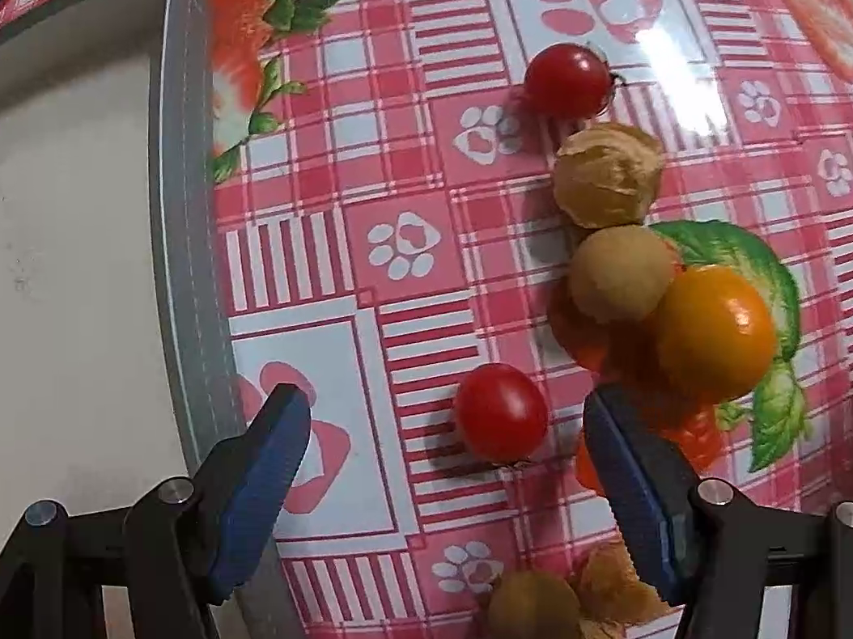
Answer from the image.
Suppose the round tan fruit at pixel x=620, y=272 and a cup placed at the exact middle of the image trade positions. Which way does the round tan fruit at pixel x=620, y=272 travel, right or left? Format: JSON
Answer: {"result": "left"}
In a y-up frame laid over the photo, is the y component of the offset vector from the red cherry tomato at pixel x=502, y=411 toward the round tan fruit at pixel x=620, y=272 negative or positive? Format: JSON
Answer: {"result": "positive"}
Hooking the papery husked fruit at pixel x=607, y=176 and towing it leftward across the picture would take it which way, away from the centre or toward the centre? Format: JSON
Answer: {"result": "toward the centre"}
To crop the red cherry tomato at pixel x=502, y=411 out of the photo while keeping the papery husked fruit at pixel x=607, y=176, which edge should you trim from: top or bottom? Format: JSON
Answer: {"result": "bottom"}
